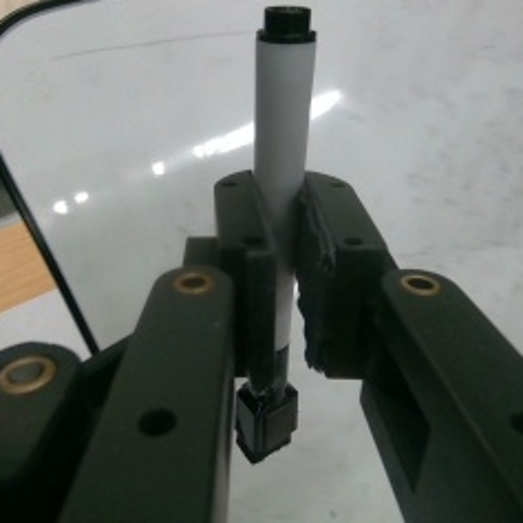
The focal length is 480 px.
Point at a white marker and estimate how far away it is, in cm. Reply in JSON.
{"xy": [287, 36], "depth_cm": 9.1}
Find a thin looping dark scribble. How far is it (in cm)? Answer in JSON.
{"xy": [197, 38], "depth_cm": 17.3}
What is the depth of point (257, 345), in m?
0.09
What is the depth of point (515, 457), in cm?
4.9
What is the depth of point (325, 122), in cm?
19.3
